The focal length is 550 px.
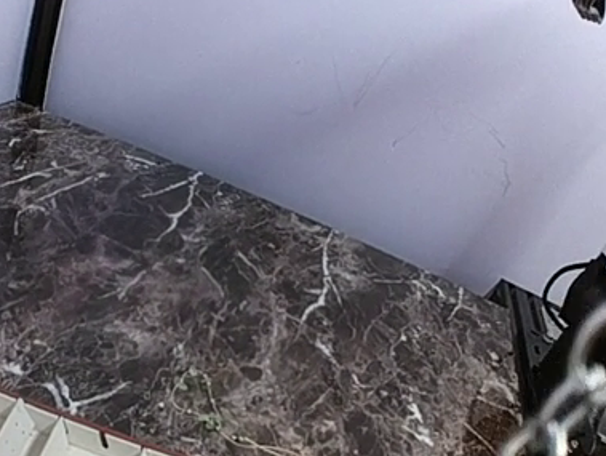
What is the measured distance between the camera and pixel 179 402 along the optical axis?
1.119ft

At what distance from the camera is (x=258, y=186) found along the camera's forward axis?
0.733m

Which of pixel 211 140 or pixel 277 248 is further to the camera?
pixel 211 140

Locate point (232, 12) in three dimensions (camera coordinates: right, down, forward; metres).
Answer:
(-0.085, -0.274, 0.657)

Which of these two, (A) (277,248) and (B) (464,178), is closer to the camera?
(A) (277,248)

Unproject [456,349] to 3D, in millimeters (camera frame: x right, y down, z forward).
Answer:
(151, 116, 514)

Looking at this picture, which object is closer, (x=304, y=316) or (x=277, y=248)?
(x=304, y=316)

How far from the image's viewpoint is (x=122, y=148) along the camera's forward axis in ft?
2.132

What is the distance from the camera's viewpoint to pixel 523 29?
0.579 m

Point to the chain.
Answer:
(598, 343)

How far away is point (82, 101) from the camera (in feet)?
2.470

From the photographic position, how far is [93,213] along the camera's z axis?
0.501 meters

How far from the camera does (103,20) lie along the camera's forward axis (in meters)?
0.699

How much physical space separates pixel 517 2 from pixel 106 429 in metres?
0.594

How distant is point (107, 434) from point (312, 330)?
0.223 metres

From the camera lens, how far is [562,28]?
565 millimetres

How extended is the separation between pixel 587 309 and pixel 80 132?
60.6 cm

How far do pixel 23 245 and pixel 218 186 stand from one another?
268 mm
